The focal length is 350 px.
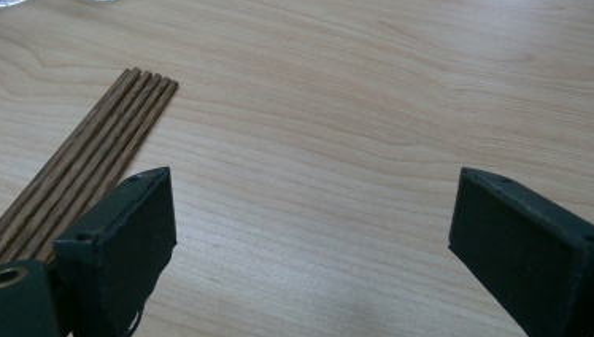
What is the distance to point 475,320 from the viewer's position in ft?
0.470

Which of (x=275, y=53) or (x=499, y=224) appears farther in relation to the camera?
(x=275, y=53)

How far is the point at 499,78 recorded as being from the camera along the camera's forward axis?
0.213 meters

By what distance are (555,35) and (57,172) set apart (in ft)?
1.025

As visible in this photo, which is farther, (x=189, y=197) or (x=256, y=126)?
(x=256, y=126)

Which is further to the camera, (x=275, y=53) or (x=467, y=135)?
(x=275, y=53)

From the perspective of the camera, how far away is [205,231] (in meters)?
0.155

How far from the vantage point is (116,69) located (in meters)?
0.202

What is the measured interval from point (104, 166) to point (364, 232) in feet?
0.423

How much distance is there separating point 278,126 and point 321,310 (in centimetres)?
9.4

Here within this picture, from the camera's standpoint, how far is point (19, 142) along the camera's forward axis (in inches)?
6.82

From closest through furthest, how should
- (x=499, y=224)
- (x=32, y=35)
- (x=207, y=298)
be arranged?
(x=499, y=224)
(x=207, y=298)
(x=32, y=35)

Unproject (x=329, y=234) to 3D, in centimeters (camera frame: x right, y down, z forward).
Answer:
(1.5, 3.0, 15.8)

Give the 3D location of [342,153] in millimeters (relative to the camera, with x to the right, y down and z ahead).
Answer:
(23, -8, 180)

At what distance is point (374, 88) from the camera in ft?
0.670

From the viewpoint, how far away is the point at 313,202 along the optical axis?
0.166m

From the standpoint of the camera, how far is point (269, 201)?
0.164 metres

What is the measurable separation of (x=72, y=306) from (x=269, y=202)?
10.6 centimetres

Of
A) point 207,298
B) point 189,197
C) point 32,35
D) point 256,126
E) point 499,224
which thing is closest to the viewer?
point 499,224

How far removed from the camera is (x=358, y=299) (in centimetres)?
14.5

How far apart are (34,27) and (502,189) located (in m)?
0.278

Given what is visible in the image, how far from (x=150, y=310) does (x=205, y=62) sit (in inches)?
5.58

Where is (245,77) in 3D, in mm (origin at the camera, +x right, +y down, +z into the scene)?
(-31, -55, 204)
